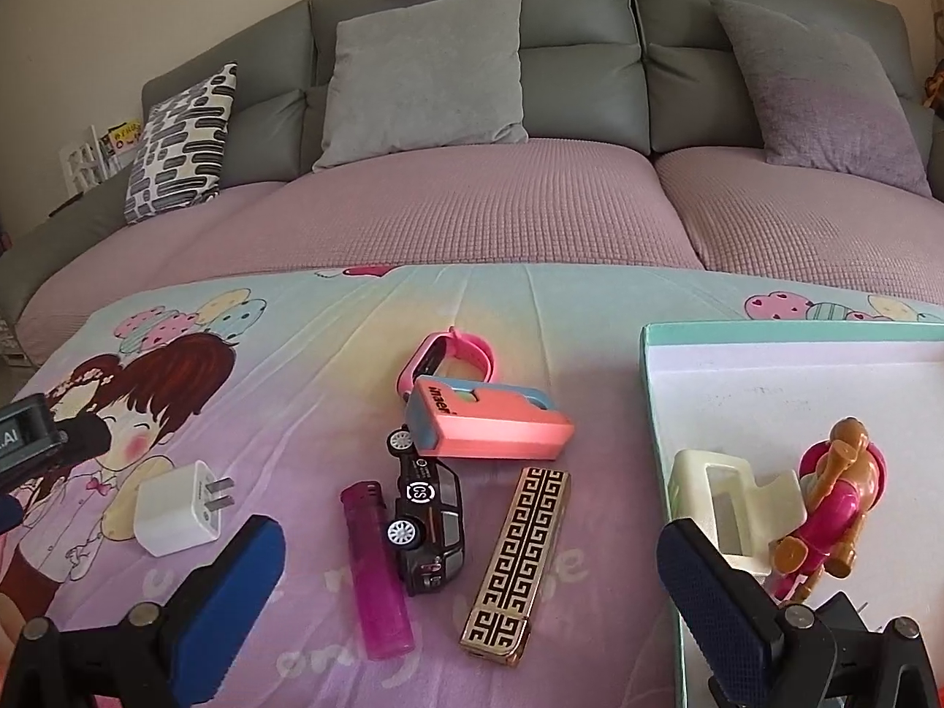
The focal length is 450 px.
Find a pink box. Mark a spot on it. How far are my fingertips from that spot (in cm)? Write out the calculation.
Where the fingertips would meet: pixel (470, 512), depth ≈ 12.9 cm
Pink box: pixel (488, 427), depth ≈ 17.6 cm
Ahead = object depth − fingertip depth = 17.6 − 12.9 = 4.7 cm
Right of the fingertips ≈ 0.7 cm
Down from the fingertips ≈ -2.1 cm
Straight-line distance = √(ahead² + right² + down²) = √(4.7² + 0.7² + (-2.1)²) = 5.2 cm
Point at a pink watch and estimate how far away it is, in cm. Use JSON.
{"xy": [451, 357], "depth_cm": 26.7}
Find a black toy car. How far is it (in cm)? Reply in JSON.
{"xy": [427, 518], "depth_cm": 15.9}
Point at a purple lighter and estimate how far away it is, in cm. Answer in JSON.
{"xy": [375, 577], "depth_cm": 16.3}
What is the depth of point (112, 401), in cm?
28.7
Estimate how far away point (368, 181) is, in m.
0.608
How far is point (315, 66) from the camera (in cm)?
91.4
